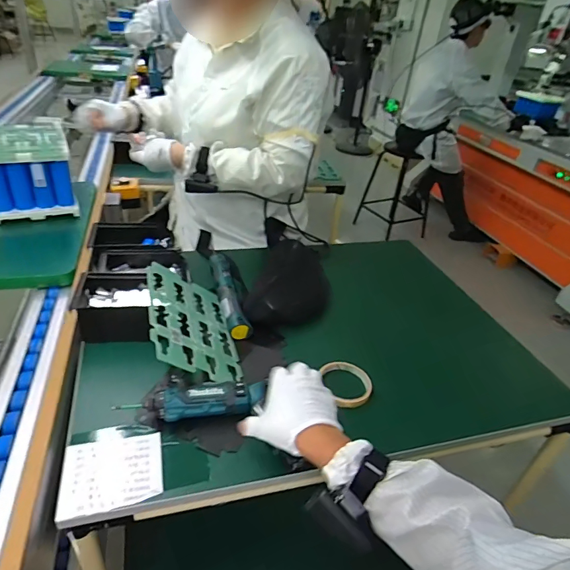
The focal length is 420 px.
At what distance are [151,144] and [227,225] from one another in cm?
26.0

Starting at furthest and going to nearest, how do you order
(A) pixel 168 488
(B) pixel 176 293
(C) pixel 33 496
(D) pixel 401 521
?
1. (B) pixel 176 293
2. (A) pixel 168 488
3. (C) pixel 33 496
4. (D) pixel 401 521

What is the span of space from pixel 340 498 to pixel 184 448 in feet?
0.766

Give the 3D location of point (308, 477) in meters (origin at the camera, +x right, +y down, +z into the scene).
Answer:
(0.029, 0.242, 0.520)

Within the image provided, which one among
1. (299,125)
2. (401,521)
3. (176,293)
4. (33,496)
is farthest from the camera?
(299,125)

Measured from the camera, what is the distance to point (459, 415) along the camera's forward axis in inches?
42.31

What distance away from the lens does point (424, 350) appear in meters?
1.110

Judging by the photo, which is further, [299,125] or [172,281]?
[299,125]

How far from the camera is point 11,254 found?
963 millimetres

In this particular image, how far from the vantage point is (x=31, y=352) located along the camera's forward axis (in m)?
0.656

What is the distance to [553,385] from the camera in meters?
0.792

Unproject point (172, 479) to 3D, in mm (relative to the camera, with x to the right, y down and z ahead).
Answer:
(-141, 244, 517)

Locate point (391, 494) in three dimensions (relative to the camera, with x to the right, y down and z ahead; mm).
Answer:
(105, 208, 412)

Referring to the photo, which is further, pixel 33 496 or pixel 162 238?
pixel 162 238

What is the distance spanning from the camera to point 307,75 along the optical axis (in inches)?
34.18

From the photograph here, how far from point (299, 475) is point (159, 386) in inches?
10.21

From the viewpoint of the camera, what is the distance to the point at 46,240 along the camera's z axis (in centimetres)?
99.2

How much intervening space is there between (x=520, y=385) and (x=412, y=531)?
1.987ft

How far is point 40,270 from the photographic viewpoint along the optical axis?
0.997 metres

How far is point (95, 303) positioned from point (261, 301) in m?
0.301

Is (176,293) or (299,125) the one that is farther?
(299,125)

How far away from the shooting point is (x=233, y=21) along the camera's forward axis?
932 millimetres

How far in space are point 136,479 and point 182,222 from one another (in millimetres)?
684
